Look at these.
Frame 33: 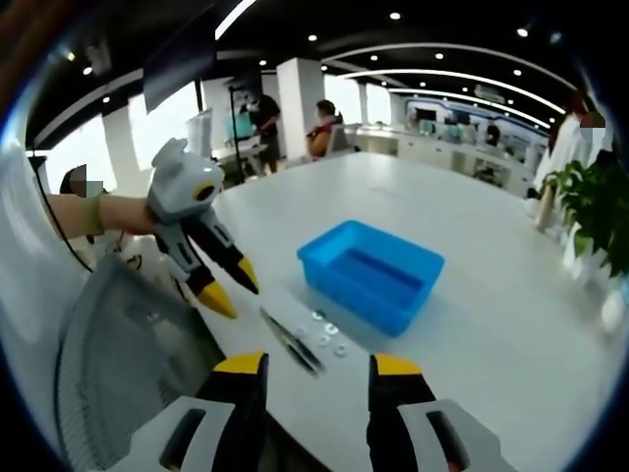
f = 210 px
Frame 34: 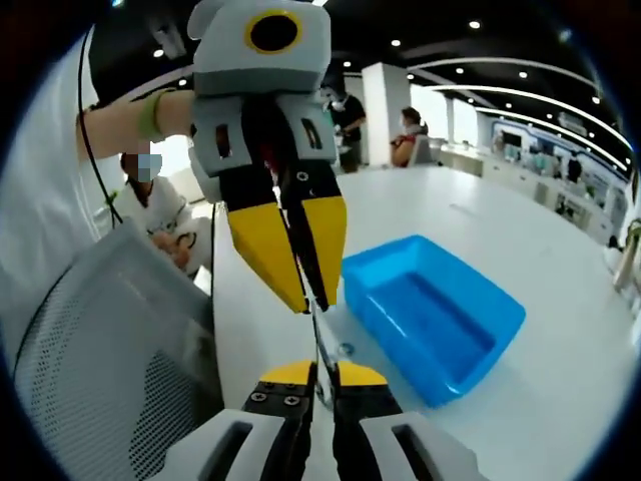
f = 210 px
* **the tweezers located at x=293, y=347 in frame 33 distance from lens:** 222 mm
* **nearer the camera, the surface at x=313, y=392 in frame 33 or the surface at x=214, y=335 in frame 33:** the surface at x=313, y=392 in frame 33
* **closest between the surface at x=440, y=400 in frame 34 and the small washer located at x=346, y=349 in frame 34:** the surface at x=440, y=400 in frame 34
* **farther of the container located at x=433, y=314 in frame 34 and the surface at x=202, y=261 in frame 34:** the surface at x=202, y=261 in frame 34
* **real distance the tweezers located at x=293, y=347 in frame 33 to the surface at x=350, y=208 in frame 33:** 375 mm
